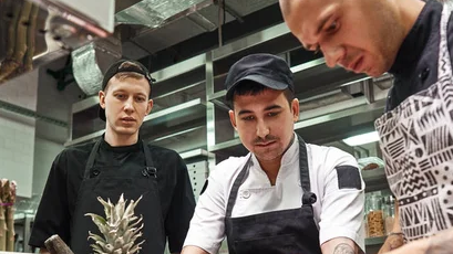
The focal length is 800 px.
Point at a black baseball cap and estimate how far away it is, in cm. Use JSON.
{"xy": [260, 73], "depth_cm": 192.2}
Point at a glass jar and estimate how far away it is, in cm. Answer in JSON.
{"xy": [376, 218], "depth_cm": 311.5}
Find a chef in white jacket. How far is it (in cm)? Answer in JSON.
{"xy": [273, 191], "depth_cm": 201.1}
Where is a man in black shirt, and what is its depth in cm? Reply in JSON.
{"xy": [110, 181], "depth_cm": 236.5}
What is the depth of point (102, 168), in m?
2.394
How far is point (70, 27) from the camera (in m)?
1.286
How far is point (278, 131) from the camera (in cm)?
196.6
